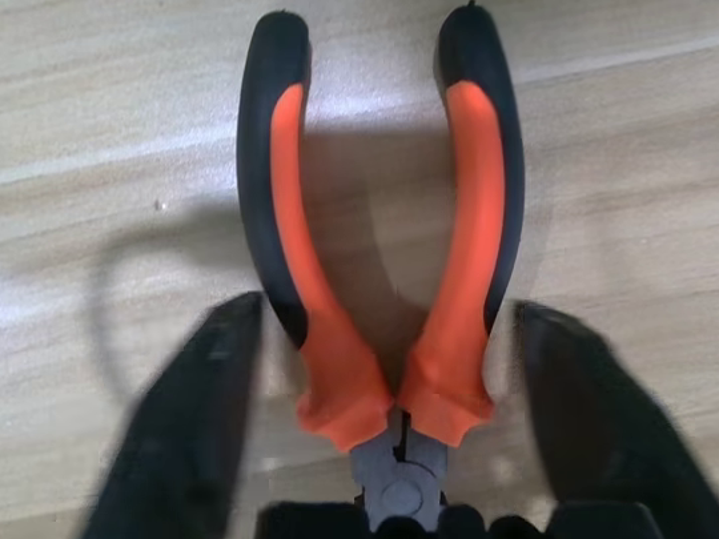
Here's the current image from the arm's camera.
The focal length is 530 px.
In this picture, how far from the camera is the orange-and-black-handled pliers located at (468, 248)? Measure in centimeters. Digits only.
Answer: 11.5
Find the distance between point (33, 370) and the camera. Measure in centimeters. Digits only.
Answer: 12.5
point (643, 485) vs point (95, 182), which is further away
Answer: point (95, 182)
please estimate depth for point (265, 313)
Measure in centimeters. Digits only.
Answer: 12.7
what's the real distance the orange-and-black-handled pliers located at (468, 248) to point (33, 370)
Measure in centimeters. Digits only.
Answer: 10.7
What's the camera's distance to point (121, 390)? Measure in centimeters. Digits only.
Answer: 12.6
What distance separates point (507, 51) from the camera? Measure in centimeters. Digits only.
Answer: 12.2
